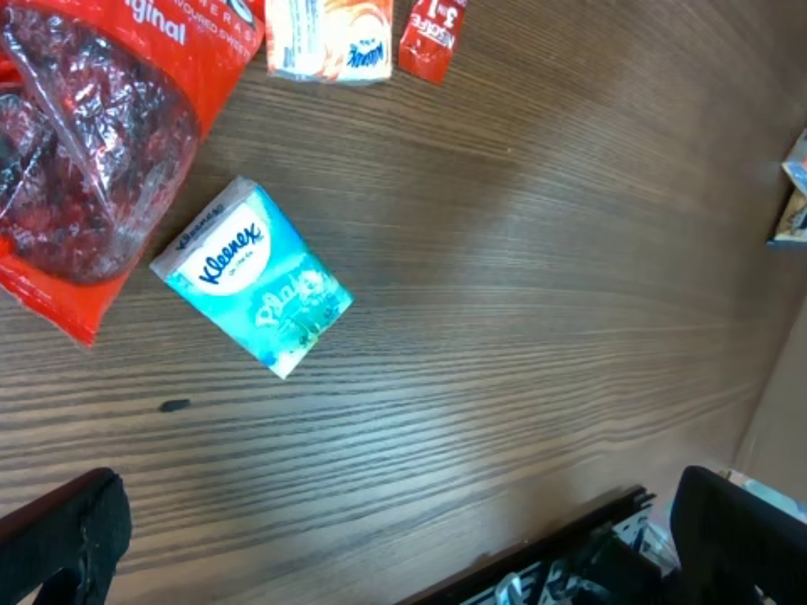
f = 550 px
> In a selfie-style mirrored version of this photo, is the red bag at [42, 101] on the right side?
yes
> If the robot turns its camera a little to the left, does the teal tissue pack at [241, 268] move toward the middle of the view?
yes
